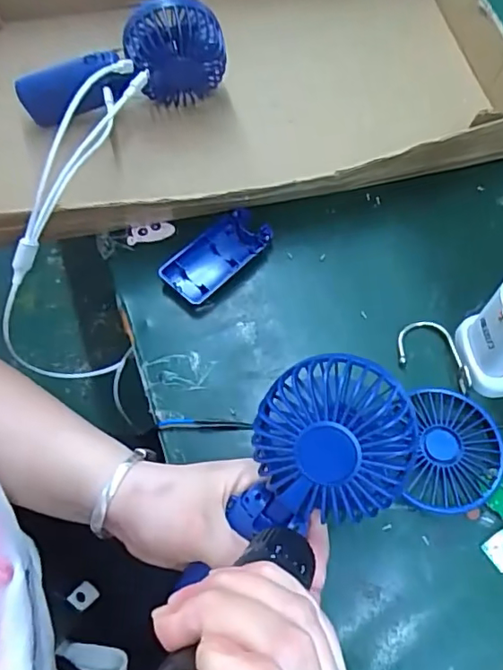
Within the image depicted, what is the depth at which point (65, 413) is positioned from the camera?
38.8cm

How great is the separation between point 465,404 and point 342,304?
12.1 cm

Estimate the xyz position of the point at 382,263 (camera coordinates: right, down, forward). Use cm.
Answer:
(10.8, -5.9, 45.2)

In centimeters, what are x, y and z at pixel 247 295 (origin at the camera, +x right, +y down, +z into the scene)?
(-0.3, -3.2, 45.0)

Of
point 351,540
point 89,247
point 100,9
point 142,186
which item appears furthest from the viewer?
point 89,247

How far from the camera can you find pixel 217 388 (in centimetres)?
41.0

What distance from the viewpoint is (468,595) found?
346 millimetres

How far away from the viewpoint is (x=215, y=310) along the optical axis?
44.4 centimetres

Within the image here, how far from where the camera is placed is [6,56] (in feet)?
1.73

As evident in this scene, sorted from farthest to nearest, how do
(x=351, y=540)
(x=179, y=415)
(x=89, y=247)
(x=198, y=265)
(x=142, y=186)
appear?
(x=89, y=247) > (x=142, y=186) > (x=198, y=265) > (x=179, y=415) > (x=351, y=540)

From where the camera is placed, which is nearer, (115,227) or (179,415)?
(179,415)

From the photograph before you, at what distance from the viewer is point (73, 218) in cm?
43.3

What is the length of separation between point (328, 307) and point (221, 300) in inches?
3.42

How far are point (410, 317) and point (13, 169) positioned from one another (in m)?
0.37

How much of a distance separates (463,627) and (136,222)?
1.238ft

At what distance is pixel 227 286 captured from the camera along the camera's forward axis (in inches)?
17.75

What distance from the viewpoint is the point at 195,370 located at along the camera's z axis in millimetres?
417

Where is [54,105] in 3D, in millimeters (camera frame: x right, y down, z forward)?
(-173, -201, 495)

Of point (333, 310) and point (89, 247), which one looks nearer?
point (333, 310)

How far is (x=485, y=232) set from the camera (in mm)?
457

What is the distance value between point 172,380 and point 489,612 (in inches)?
10.32

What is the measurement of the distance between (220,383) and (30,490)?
145 mm

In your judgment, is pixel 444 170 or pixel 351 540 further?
pixel 444 170
